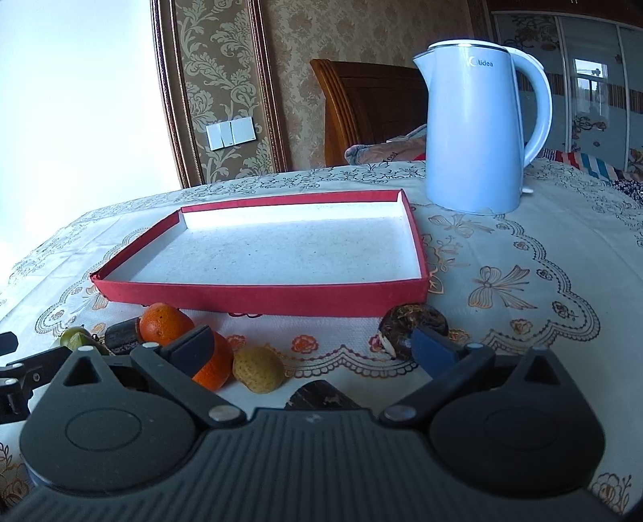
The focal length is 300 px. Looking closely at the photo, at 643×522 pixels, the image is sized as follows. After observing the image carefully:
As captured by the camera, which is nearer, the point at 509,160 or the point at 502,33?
the point at 509,160

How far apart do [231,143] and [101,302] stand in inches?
32.87

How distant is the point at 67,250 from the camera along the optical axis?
0.458 metres

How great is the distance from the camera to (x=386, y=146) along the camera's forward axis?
1.128 metres

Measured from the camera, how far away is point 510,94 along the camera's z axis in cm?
28.2

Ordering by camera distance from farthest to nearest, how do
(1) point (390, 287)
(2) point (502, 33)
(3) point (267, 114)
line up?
(2) point (502, 33) > (3) point (267, 114) > (1) point (390, 287)

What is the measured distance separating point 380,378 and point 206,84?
1.028 metres

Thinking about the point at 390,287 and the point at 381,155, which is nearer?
the point at 390,287

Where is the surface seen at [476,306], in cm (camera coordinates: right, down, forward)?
(12.6, 4.1, 20.4)

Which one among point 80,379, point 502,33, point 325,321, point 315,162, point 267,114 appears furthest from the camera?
point 502,33

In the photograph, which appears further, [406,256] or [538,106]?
[538,106]

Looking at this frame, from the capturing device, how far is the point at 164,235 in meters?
0.384

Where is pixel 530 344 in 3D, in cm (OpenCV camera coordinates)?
(14.9, 6.1, 15.8)

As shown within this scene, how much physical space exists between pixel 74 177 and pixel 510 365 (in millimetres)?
1117

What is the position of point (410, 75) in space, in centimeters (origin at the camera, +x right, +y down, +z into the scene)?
(54.9, -101.0, 140.9)

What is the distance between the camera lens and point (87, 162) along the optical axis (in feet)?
2.449

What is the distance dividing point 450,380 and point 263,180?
0.605 m

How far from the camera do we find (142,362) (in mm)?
72

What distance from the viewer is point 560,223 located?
29.5 cm

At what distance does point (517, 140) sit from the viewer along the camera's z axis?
0.312 metres

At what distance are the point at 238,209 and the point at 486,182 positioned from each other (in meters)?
0.336

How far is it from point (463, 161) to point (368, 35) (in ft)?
4.487

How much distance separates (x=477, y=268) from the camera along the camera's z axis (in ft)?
0.808
